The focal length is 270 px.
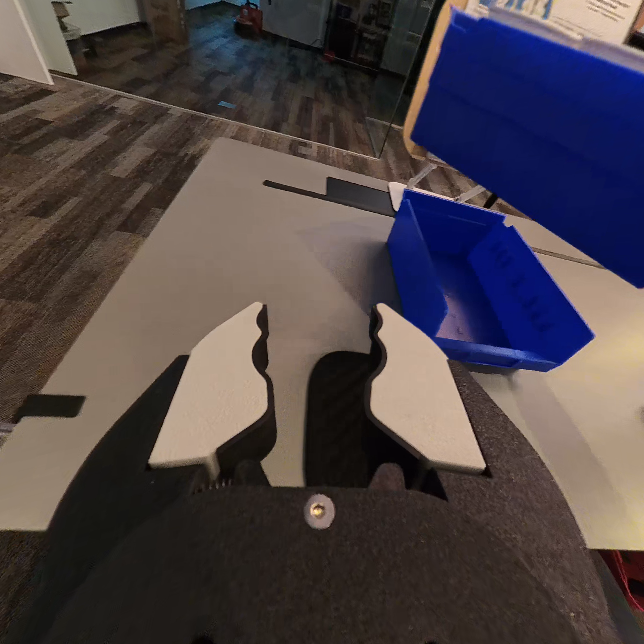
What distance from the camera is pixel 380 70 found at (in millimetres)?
4864

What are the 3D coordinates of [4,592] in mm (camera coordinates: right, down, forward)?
(-738, 628, 627)

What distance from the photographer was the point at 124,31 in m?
3.458

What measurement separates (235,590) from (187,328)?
0.326 m

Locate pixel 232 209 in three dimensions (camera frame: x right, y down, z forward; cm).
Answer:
(-16.3, -20.5, 49.0)

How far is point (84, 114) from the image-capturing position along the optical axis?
6.588 ft

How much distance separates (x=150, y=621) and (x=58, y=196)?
2.081 metres

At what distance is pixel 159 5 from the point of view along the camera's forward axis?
3539 millimetres

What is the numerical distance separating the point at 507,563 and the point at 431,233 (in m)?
0.568

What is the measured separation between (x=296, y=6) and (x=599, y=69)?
22.646ft

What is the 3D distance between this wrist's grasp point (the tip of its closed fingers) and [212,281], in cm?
28.5

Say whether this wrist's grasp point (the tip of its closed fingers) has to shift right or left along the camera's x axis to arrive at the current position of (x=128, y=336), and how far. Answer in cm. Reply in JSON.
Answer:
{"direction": "left", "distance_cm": 21.8}

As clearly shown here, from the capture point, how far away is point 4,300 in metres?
1.030

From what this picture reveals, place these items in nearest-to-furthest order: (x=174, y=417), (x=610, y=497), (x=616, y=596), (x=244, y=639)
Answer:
(x=244, y=639)
(x=174, y=417)
(x=610, y=497)
(x=616, y=596)

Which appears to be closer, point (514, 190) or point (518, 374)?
point (514, 190)

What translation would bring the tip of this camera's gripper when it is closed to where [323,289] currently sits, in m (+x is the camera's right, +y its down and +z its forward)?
(0.004, -0.043, 0.278)

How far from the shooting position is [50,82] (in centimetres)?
214.6

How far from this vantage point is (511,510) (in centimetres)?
5.4

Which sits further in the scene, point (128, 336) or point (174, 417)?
point (128, 336)

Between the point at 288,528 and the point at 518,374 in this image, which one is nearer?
the point at 288,528

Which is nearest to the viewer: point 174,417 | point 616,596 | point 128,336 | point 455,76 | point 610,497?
point 174,417

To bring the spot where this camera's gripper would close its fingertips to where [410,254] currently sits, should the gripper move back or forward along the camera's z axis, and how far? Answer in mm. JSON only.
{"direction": "forward", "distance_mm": 275}

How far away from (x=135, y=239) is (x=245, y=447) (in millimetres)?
1655

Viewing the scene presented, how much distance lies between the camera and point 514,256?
470mm

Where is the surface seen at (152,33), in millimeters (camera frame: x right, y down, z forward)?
(-2300, -3923, 3672)

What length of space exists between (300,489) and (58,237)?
1.781 meters

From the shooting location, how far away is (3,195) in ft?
4.437
